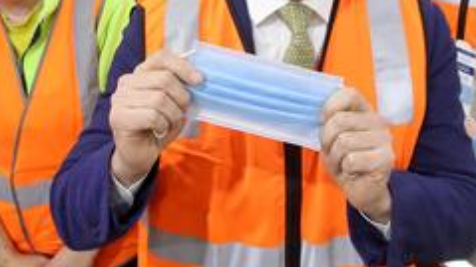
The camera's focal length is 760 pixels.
the surgical face mask at [259, 94] longest visible dimension	16.4 centimetres.
